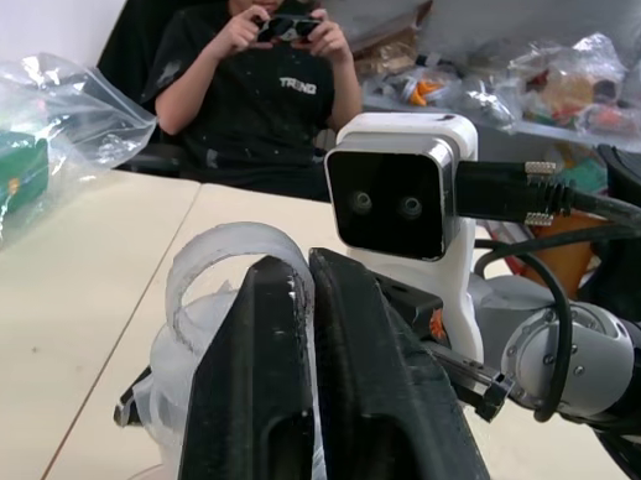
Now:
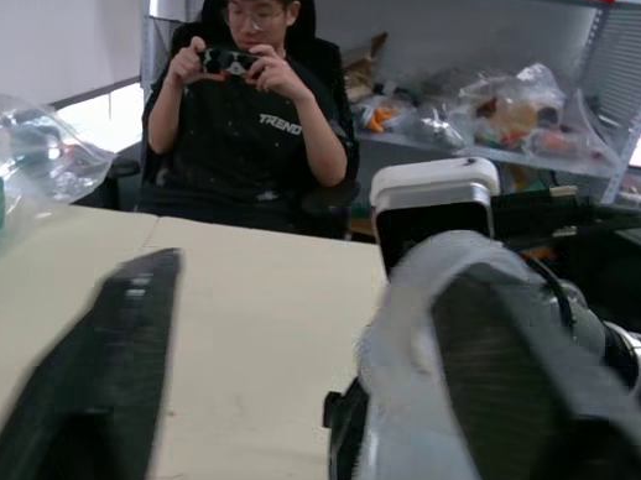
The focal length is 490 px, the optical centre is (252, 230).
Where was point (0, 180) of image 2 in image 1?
[45, 140]
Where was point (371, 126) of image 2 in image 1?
[414, 99]
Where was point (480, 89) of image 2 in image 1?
[532, 61]
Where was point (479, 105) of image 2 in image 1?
[529, 78]
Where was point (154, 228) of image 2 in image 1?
[197, 194]
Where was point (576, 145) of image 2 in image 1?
[634, 121]
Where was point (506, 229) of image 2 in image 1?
moved
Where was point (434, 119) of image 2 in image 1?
[481, 92]
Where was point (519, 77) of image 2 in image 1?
[575, 48]
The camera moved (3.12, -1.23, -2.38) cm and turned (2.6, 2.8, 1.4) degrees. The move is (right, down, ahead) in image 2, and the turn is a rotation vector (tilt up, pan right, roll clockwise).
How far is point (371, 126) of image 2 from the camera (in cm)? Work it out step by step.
In image 1: (414, 99)
Lens distortion: small
Without the rotation = (414, 99) rotated by (-2.6, -2.8, -1.4) degrees = (383, 121)
Shift in x = 383 - 371 = 12 px
Pixels from centre = 383 - 252 = 131 px
Depth = (focal length * move right - pixels from centre * move ahead) / shift = (490 * 3.12 - 131 * (-2.38)) / 12 = (1528.8 - (-311.78)) / 12 = 1840.58 / 12 = 153.4 cm
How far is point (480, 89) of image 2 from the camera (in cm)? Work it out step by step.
In image 1: (532, 61)
Lens distortion: small
Without the rotation = (532, 61) rotated by (-2.6, -2.8, -1.4) degrees = (494, 83)
Shift in x = 494 - 480 = 14 px
Pixels from centre = 494 - 252 = 242 px
Depth = (focal length * move right - pixels from centre * move ahead) / shift = (490 * 3.12 - 242 * (-2.38)) / 14 = (1528.8 - (-575.96)) / 14 = 2104.76 / 14 = 150.3 cm
